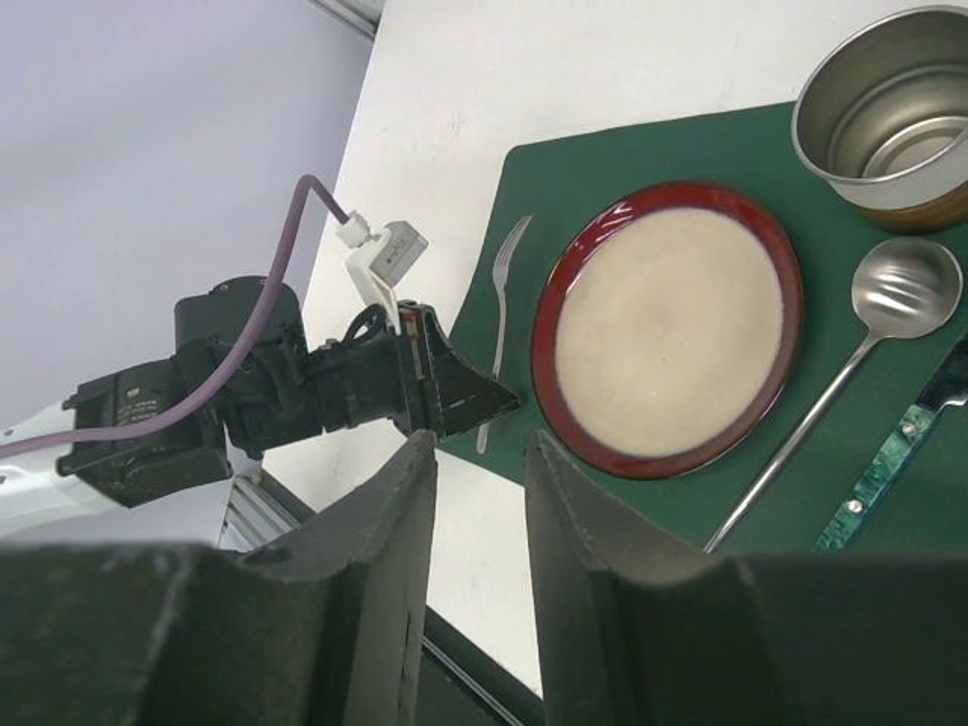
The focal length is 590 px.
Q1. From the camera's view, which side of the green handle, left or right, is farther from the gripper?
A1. right

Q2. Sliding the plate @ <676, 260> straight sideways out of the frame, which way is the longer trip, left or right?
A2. left

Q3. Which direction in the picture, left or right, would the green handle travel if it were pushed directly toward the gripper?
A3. left

